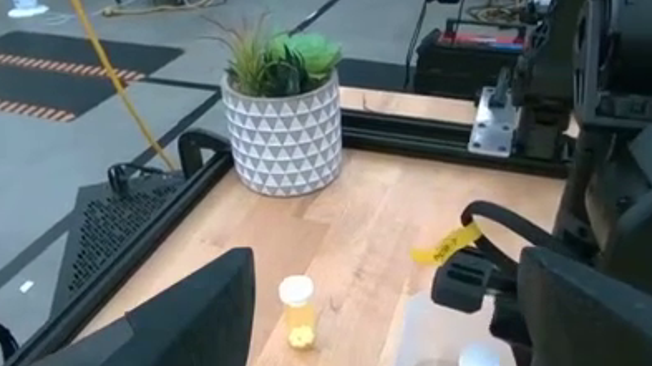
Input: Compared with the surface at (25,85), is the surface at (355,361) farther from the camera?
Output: No.
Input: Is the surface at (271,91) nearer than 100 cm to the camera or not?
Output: Yes.
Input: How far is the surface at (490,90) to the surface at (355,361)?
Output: Somewhere around 48 cm.
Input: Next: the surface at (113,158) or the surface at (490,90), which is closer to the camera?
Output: Closer: the surface at (490,90)
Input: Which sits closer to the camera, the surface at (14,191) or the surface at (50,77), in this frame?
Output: The surface at (14,191) is nearer the lens.
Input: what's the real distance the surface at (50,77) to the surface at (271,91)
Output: About 305 cm.
